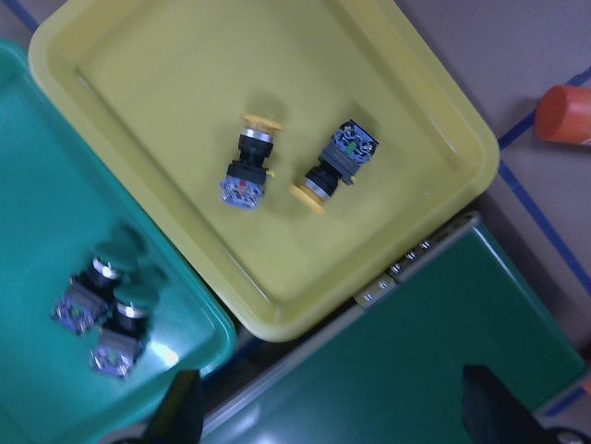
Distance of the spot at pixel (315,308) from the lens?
~365 millimeters
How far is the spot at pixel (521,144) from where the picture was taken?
~385 millimeters
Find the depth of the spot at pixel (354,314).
~332 millimeters
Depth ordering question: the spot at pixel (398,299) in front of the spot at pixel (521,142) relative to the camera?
Yes
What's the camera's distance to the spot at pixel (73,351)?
~391 millimeters
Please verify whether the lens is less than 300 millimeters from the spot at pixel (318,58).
No
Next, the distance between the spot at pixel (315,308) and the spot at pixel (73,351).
~226 millimeters
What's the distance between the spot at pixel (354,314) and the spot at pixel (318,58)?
~218 millimeters
